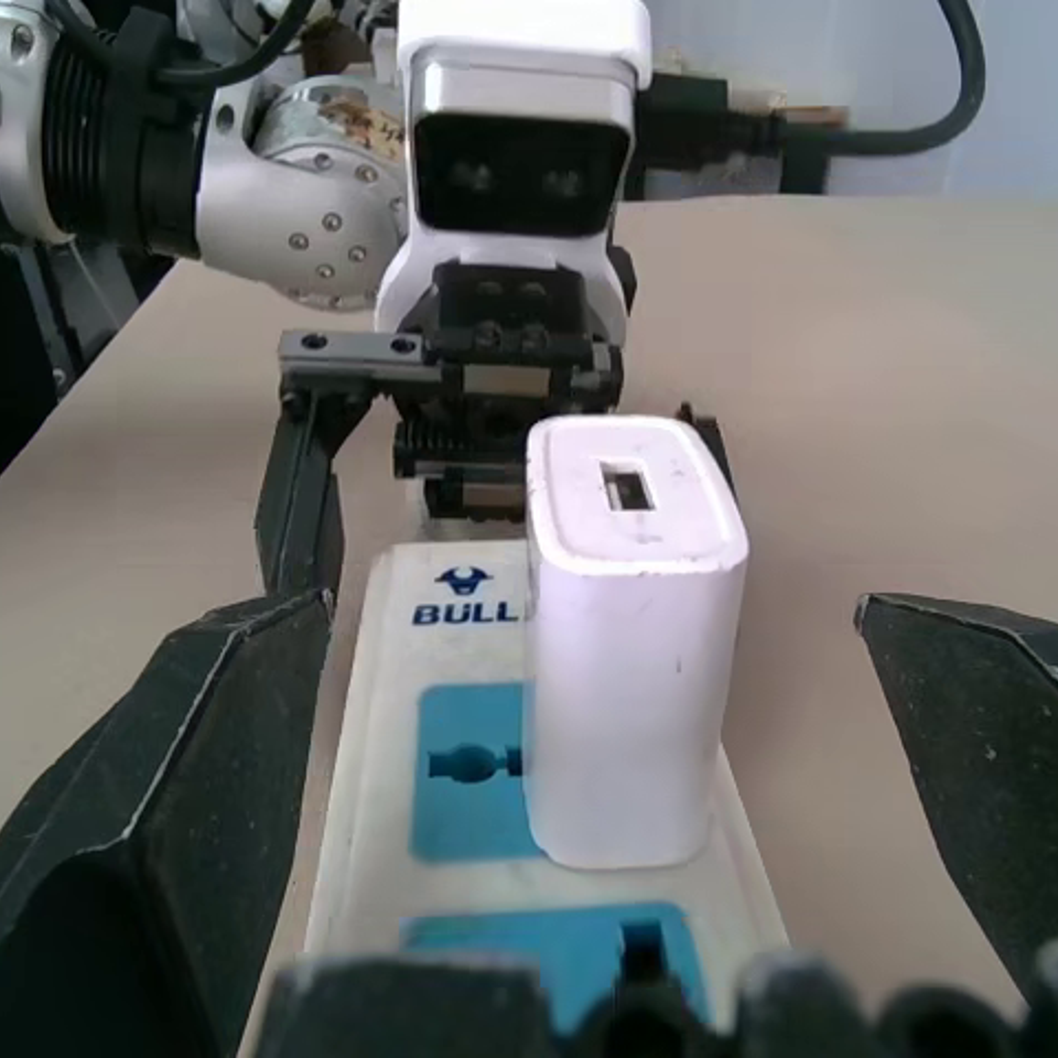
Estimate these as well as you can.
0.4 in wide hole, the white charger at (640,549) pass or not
Nope
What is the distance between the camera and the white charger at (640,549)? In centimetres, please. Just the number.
10.4
